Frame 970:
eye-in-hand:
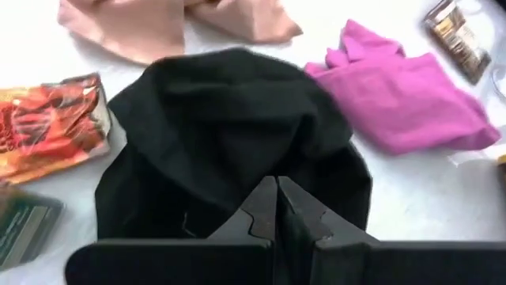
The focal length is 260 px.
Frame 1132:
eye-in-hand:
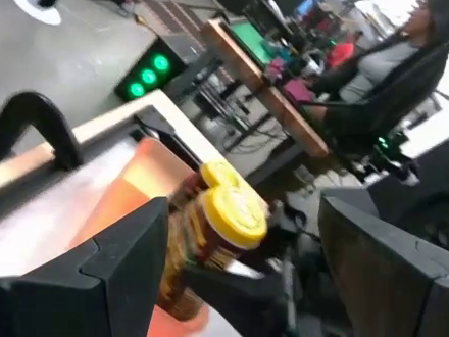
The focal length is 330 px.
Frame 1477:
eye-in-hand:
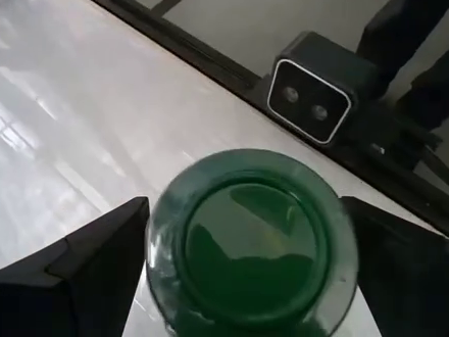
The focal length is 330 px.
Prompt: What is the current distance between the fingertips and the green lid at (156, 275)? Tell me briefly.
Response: Distance is 4.3 centimetres.

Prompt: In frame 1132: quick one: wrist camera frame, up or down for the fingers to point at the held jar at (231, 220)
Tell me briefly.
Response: Shift down.

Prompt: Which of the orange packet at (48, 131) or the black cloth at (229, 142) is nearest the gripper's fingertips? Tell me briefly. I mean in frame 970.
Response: The black cloth is the nearer one.

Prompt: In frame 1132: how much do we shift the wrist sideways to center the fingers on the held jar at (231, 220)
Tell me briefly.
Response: Something like 0.1 centimetres to the left.

